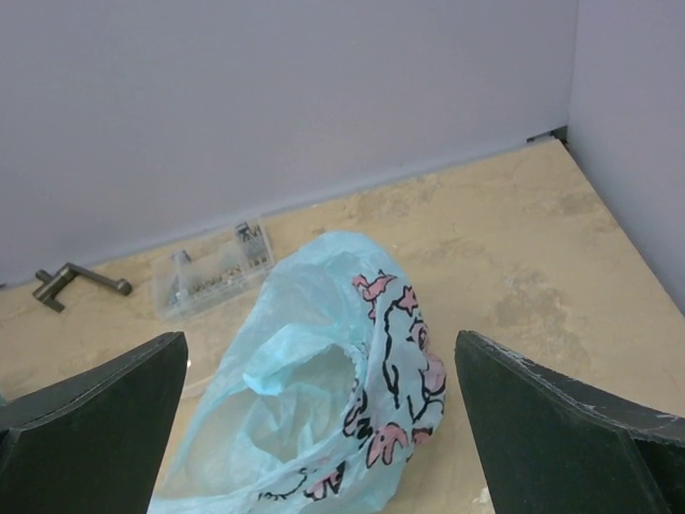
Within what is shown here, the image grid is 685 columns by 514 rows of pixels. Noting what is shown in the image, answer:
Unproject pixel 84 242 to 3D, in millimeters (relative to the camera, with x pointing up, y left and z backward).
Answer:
(28, 506, -884)

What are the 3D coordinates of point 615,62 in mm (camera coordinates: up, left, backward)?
(235, -331, -574)

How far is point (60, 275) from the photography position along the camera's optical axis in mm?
853

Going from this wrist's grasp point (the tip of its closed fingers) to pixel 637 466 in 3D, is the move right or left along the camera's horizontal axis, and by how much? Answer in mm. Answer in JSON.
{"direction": "right", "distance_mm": 48}

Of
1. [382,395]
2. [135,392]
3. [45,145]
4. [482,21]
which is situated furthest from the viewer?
[45,145]

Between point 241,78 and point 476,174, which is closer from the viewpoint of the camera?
point 241,78

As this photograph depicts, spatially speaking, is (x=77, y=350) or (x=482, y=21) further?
(x=77, y=350)

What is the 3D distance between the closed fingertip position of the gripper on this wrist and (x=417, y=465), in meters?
0.388

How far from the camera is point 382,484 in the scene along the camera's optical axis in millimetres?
389

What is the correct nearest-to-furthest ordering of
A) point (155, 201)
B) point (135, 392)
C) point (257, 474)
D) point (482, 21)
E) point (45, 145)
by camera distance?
point (135, 392) → point (257, 474) → point (482, 21) → point (45, 145) → point (155, 201)

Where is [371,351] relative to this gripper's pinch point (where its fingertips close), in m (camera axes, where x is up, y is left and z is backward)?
(-0.051, -0.032, -0.242)

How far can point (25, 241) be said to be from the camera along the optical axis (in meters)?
0.874

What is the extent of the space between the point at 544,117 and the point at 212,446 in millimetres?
687

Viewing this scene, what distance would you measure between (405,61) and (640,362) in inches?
19.19

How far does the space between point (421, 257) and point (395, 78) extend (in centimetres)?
26.9

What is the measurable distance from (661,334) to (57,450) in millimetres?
574

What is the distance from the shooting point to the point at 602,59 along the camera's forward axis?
60.5 centimetres

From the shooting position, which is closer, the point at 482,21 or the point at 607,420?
the point at 607,420

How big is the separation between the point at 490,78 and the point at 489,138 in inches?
4.14

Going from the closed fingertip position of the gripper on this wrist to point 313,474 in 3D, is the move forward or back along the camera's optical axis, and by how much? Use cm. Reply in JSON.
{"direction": "forward", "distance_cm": 21.2}

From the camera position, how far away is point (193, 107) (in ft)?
2.311

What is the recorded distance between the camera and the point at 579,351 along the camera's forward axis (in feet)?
1.675

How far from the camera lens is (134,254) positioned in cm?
87.3

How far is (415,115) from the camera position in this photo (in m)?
0.740

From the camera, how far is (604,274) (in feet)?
1.855

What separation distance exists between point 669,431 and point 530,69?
28.98 inches

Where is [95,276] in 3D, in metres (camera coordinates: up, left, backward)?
(-0.036, 0.448, -0.821)
